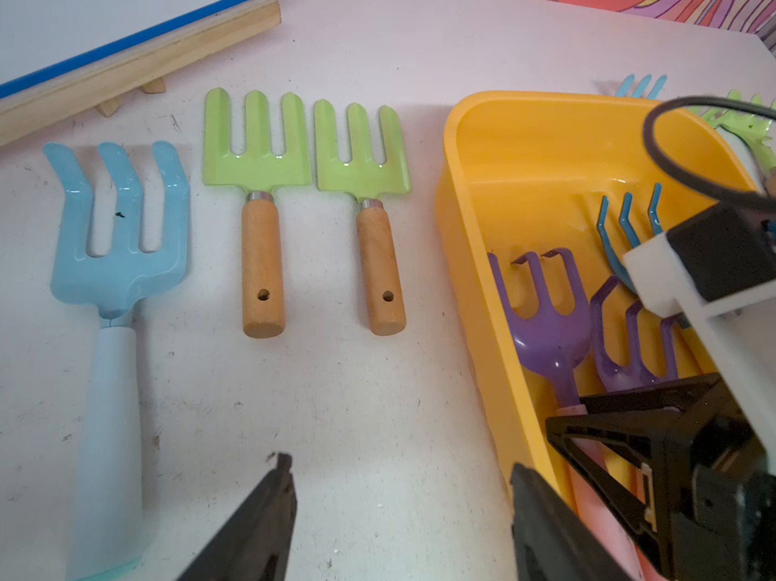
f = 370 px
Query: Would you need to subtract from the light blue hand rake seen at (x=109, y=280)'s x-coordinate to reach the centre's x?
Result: no
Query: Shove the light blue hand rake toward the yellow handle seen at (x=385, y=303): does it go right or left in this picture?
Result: right
